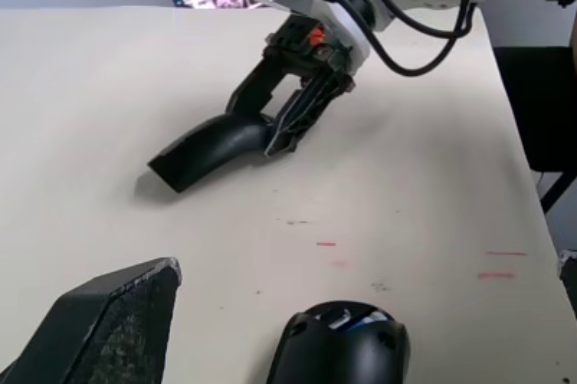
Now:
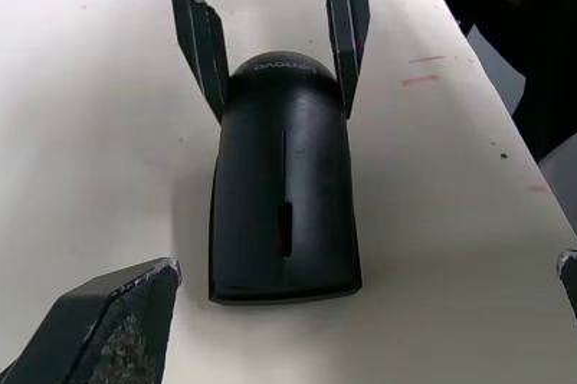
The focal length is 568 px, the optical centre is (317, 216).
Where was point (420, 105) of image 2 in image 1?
[491, 304]
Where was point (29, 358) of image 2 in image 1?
on the gripper
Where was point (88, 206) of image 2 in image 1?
hidden
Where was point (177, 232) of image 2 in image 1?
out of view
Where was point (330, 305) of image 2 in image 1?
out of view
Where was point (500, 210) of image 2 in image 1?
out of view
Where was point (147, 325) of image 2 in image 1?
on the gripper
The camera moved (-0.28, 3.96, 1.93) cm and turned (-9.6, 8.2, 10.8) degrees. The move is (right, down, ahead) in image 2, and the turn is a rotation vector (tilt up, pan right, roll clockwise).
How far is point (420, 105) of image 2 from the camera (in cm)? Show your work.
In image 1: (491, 304)
Lens distortion: small
Without the rotation = (491, 304) rotated by (9.6, -8.2, -10.8) degrees = (409, 182)
Parallax in y = 182 - 105 = 77 px
Pixels from centre = 182 - 216 = -34 px
Depth = (focal length × move down - pixels from centre × move ahead) / parallax = (568 × 3.96 - (-34) × 1.93) / 77 = (2249.28 - (-65.62)) / 77 = 2314.9 / 77 = 30.1 cm
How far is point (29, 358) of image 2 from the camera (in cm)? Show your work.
In image 1: it moves with the camera, so can't triangulate
Depth ≈ 6.4 cm
